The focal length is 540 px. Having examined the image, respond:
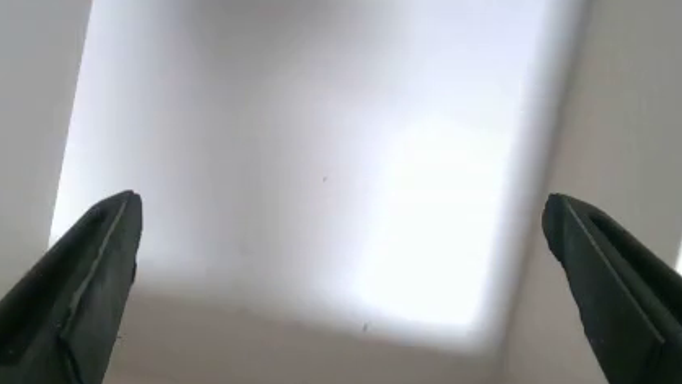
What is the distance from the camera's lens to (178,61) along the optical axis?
34.1cm

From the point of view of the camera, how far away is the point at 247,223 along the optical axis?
358 mm

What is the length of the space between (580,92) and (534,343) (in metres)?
0.16

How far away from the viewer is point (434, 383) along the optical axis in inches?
14.97

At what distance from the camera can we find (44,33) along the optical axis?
11.13 inches

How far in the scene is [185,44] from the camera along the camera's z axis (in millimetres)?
340

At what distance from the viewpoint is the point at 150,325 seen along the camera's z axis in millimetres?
356

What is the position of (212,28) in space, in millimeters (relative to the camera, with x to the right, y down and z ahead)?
(-82, -104, 341)

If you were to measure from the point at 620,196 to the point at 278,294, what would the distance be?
0.22m

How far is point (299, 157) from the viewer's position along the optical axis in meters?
0.36

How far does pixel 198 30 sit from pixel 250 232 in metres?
0.14

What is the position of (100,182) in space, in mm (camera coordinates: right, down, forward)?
(-160, -7, 345)

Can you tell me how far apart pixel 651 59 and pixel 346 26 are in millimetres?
172

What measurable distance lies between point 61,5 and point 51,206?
0.420ft

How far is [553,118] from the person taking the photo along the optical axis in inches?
14.27

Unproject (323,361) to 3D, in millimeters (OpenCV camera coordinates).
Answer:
(-12, 121, 373)

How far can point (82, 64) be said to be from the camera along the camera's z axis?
0.34m

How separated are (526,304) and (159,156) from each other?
0.861 ft
